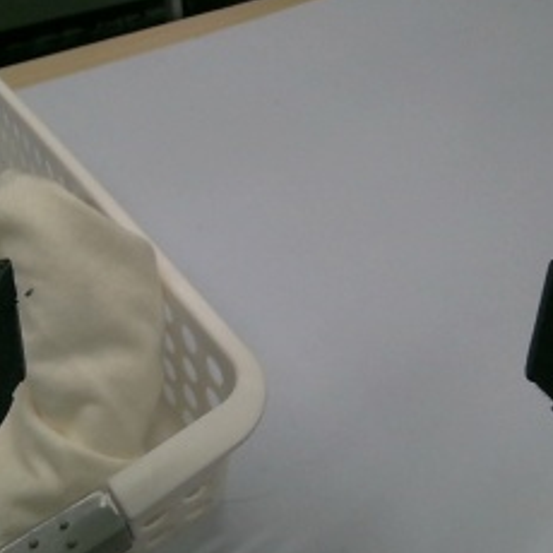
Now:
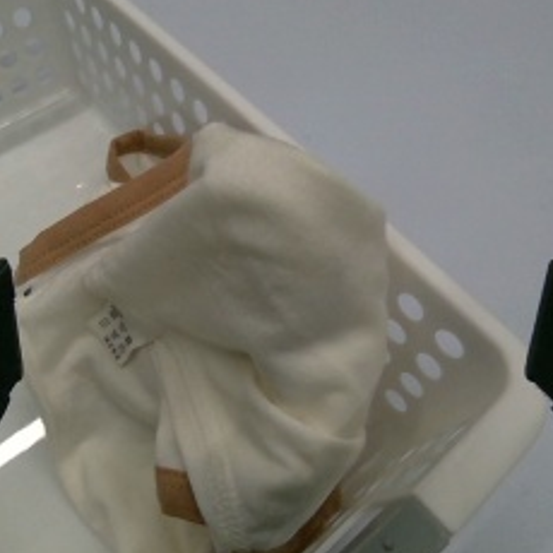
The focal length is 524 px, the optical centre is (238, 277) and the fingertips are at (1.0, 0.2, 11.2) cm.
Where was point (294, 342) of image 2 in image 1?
[51, 351]
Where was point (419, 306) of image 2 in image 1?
[193, 338]
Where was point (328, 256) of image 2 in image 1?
[74, 270]
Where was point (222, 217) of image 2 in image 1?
out of view
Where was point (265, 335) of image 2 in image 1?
[26, 343]
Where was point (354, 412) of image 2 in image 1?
[110, 426]
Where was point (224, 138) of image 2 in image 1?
[8, 178]
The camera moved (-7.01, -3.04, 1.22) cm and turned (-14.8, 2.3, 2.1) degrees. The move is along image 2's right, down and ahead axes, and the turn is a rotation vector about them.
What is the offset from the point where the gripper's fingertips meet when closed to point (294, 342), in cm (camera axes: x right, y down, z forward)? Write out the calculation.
Match in image 1: (51, 351)
Lens distortion: small
Without the rotation = (51, 351) rotated by (14.8, -2.3, -2.1) degrees = (28, 222)
Disparity in x = 28 - 294 = -266 px
Pixels from centre = 28 - 238 = -210 px
Depth = (focal length * move right - pixels from centre * move ahead) / disparity = (524 * (-7.01) - (-210) * 1.22) / (-266) = (-3673.24 - (-256.2)) / (-266) = -3417.04 / (-266) = 12.8 cm
Right of the camera = (x - centre x) * depth / focal length = (294 - 238) * 12.8 / 524 = 1.4 cm
Down from the camera = (y - centre y) * depth / focal length = (342 - 277) * 12.8 / 524 = 1.6 cm
From the fingertips = (right, down, depth) - fingertips = (1.4, 1.6, 12.8) - (1.0, 0.2, 11.2) = (0.4, 1.4, 1.6) cm
Between the fingers? no
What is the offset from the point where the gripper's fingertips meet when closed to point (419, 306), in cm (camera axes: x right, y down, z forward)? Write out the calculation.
Match in image 1: (193, 338)
Lens distortion: small
Without the rotation = (193, 338) rotated by (14.8, -2.3, -2.1) degrees = (171, 204)
Disparity in x = 171 - 419 = -248 px
Pixels from centre = 171 - 238 = -67 px
Depth = (focal length * move right - pixels from centre * move ahead) / disparity = (524 * (-7.01) - (-67) * 1.22) / (-248) = (-3673.24 - (-81.74)) / (-248) = -3591.5 / (-248) = 14.5 cm
Right of the camera = (x - centre x) * depth / focal length = (419 - 238) * 14.5 / 524 = 5.0 cm
Down from the camera = (y - centre y) * depth / focal length = (306 - 277) * 14.5 / 524 = 0.8 cm
From the fingertips = (right, down, depth) - fingertips = (5.0, 0.8, 14.5) - (1.0, 0.2, 11.2) = (4.0, 0.6, 3.3) cm
Between the fingers? no
